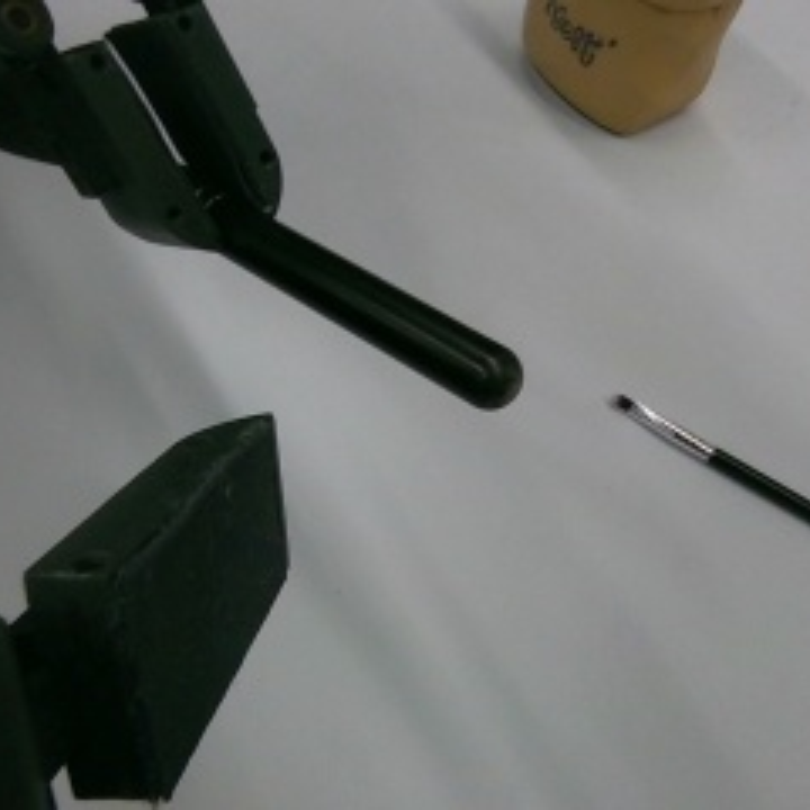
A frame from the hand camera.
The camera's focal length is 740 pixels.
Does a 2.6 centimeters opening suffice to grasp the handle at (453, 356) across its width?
Yep.

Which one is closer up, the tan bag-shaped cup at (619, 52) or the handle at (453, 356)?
The handle.

